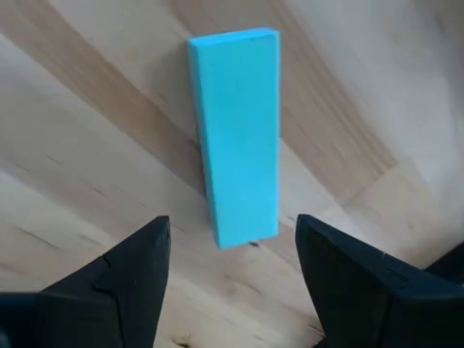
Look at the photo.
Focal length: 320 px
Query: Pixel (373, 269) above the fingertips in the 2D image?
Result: no
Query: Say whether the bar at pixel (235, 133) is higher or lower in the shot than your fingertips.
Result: higher
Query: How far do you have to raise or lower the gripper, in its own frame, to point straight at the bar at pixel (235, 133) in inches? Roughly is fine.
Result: 1 inch up
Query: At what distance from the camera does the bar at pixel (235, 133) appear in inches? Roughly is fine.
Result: 5 inches
